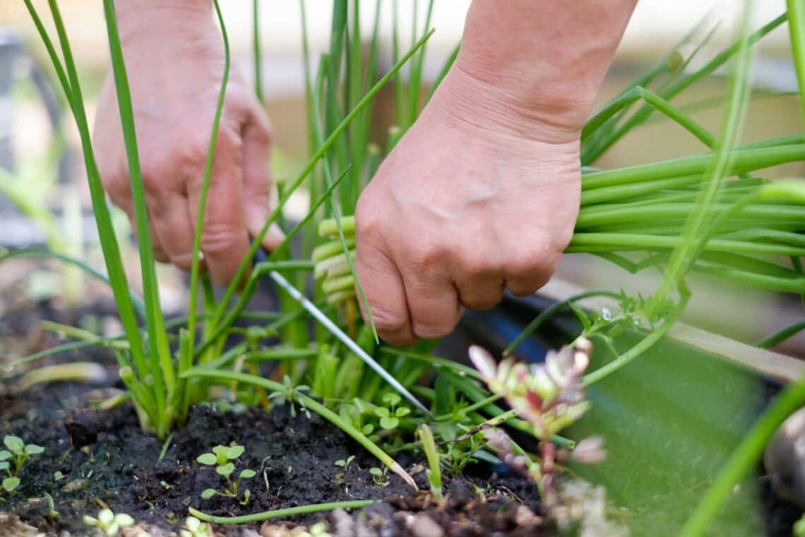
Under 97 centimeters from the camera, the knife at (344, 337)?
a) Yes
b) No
a) Yes

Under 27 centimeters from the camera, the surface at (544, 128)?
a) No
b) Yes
a) No

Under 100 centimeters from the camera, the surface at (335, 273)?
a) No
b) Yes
b) Yes

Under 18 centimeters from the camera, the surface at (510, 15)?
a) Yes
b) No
b) No

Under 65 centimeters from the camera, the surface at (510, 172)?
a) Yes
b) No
a) Yes

